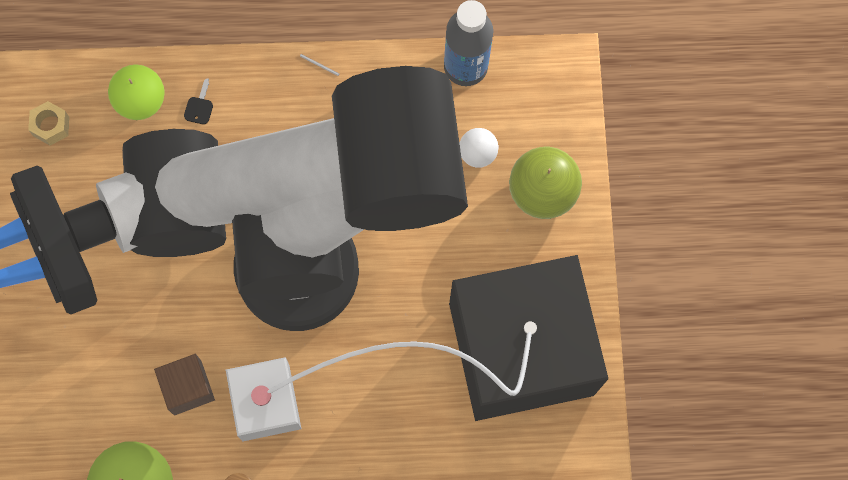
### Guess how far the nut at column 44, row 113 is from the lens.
5.0 feet.

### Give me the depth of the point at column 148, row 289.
4.8 feet.

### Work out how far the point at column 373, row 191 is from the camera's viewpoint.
3.6 feet.

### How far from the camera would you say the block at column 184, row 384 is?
4.6 feet.

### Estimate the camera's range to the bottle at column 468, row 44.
4.7 feet.

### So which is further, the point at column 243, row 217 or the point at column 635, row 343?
The point at column 635, row 343.

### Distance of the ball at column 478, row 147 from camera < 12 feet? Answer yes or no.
Yes.

